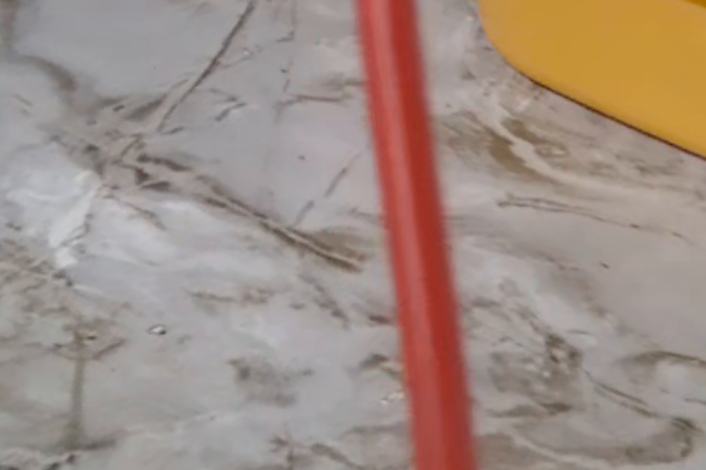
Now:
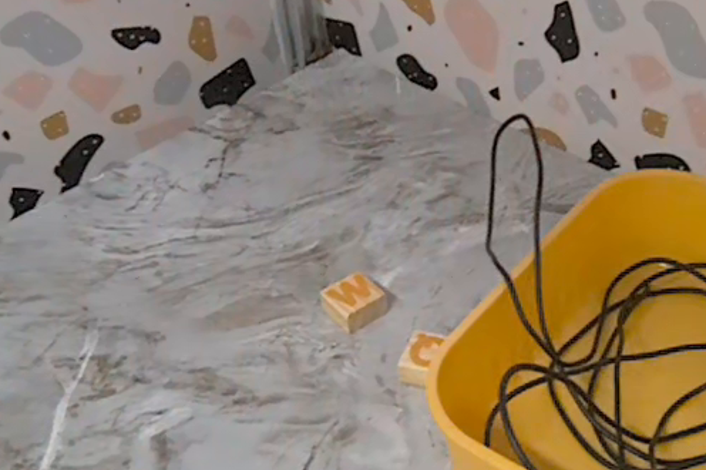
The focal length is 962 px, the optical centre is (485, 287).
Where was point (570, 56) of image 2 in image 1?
out of view
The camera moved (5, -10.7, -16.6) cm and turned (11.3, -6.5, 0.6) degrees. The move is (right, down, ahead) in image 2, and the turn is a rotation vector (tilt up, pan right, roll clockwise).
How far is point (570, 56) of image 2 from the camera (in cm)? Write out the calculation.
Match in image 1: out of view, so can't triangulate
Depth ~ 71.1 cm
